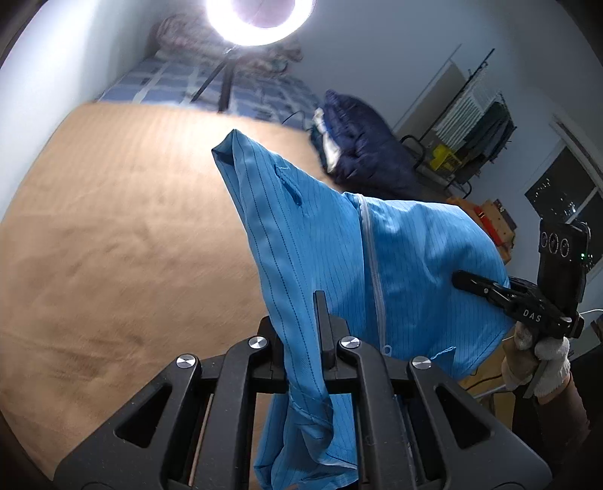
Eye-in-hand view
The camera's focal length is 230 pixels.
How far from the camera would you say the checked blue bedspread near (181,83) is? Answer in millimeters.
Approx. 620 mm.

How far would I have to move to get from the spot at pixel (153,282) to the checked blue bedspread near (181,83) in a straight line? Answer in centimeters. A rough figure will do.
Approx. 77 cm.

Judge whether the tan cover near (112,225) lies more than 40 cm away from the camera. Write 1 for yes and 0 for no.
0

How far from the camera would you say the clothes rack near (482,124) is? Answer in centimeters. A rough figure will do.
Approx. 172 cm.

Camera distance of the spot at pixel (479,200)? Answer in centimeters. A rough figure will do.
Approx. 268 cm.

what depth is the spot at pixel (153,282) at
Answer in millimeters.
Approx. 240 mm.

